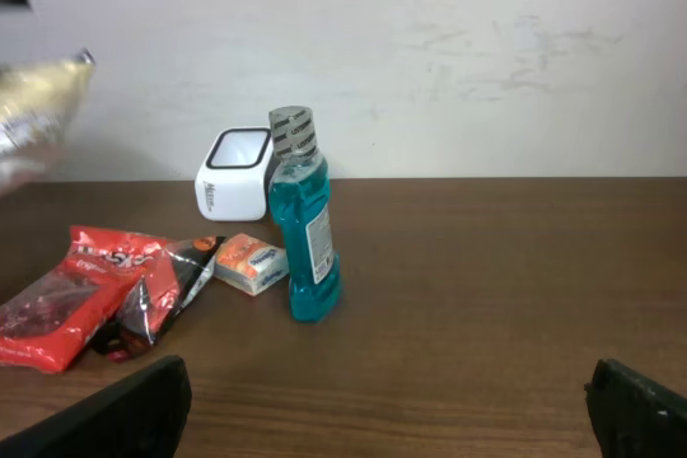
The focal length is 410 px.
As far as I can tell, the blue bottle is 29.6 cm from the camera.
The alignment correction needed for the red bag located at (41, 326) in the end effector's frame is 28.1 cm to the left and 13.9 cm down.
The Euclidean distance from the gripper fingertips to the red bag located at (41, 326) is 36.9 cm.
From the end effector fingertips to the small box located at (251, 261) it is 32.8 cm.
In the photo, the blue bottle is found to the left of the gripper.
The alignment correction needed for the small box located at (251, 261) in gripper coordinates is 13.2 cm to the left and 12.3 cm down.
